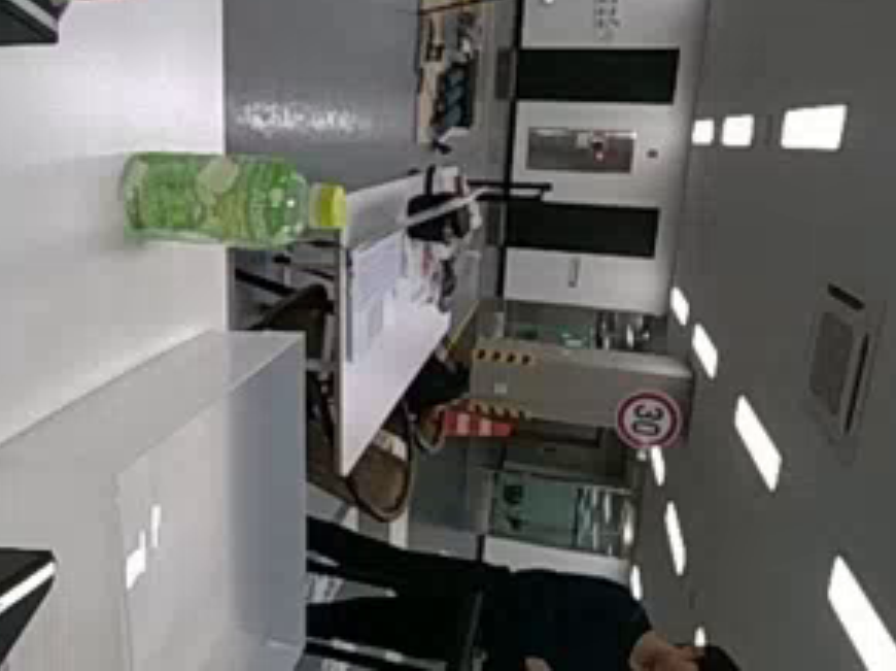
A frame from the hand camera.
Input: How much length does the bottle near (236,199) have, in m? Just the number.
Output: 0.153
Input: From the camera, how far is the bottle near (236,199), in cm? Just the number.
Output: 44.0
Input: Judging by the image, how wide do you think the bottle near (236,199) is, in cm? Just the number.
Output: 5.8
